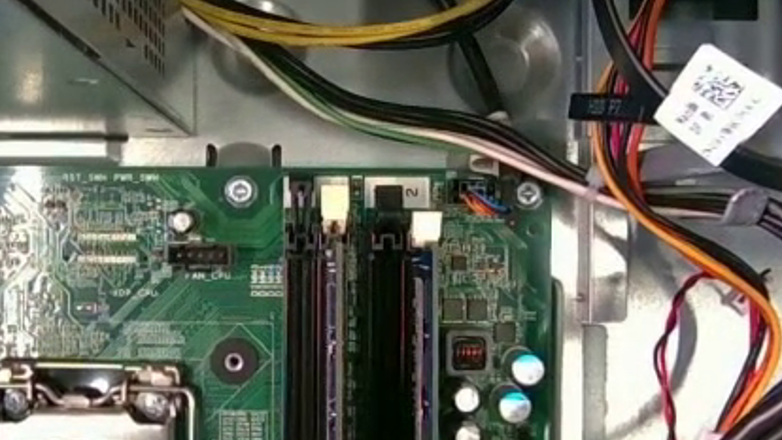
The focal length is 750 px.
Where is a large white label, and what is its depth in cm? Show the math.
Pixel: (716, 104)
Endpoints: (677, 77), (755, 131)
Apparent span = sqrt((755 - 677)^2 + (131 - 77)^2) = 95 px
Real span ≈ 1.3 cm
Distance from the camera = focal length * real span / apparent span = 750 * 1.3 / 95 = 10.3 cm
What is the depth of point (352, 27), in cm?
16.7
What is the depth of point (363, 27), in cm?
16.7
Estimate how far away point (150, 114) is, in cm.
16.0
